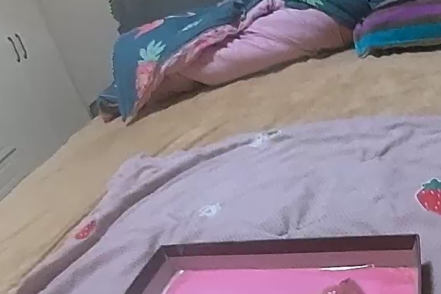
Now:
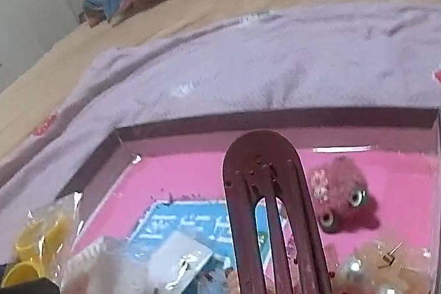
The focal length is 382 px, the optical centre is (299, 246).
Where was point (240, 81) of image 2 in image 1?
[260, 204]
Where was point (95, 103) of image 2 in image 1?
[131, 213]
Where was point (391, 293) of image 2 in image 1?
out of view
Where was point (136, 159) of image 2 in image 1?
[180, 272]
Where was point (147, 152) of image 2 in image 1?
[189, 267]
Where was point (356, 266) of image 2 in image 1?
out of view
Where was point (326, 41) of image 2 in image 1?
[329, 165]
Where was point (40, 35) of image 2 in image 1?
[53, 122]
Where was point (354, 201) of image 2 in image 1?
out of view
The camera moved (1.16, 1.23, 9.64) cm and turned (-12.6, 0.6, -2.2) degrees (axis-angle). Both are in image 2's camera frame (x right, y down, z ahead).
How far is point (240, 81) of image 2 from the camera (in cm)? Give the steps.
Same point in image 1: (260, 204)
Lens distortion: too large to triangulate
Depth by eye ≈ 38.8 cm
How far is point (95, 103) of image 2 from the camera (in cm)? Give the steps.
Same point in image 1: (131, 213)
Lens distortion: too large to triangulate
Depth by eye ≈ 47.4 cm
